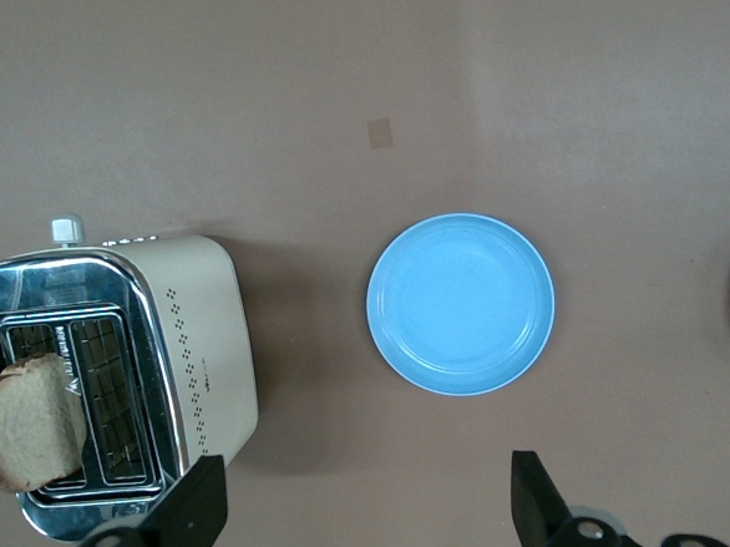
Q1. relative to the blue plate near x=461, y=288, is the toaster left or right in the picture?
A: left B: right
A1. A

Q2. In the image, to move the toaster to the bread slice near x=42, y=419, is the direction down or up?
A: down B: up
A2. A

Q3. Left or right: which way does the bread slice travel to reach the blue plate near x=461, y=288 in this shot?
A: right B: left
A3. A

